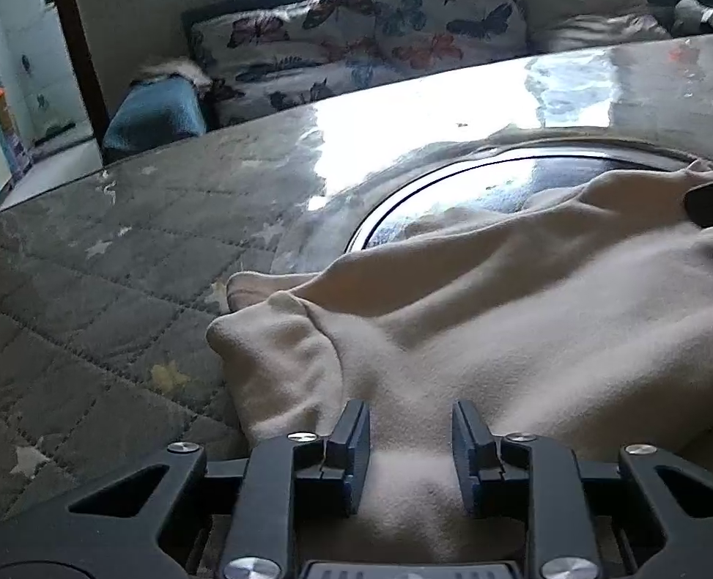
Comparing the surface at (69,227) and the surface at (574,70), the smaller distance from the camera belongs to the surface at (69,227).
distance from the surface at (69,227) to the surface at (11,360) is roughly 15.9 centimeters
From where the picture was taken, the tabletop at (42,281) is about 32.3 centimeters away.
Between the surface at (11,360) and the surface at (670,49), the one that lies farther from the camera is the surface at (670,49).
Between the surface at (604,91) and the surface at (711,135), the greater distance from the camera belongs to the surface at (604,91).
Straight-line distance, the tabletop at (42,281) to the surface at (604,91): 47.6 centimeters.
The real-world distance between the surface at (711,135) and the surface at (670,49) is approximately 30.1 centimeters.
